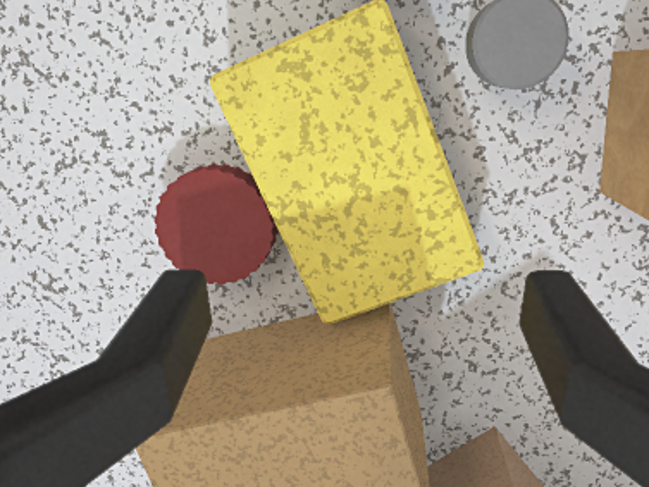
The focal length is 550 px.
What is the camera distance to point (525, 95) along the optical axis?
219 mm

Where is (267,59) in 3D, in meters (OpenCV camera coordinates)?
(-0.020, -0.067, 0.199)

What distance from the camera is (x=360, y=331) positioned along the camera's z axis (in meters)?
0.226

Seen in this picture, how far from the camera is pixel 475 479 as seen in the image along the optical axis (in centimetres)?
24.6

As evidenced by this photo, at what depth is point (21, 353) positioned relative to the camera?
0.282m

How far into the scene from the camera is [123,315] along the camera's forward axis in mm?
270

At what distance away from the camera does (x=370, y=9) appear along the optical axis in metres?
0.190

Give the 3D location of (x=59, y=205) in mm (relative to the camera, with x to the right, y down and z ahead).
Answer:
(-119, -17, 255)

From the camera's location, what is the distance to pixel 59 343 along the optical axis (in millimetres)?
278

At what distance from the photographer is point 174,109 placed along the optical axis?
23.6 cm

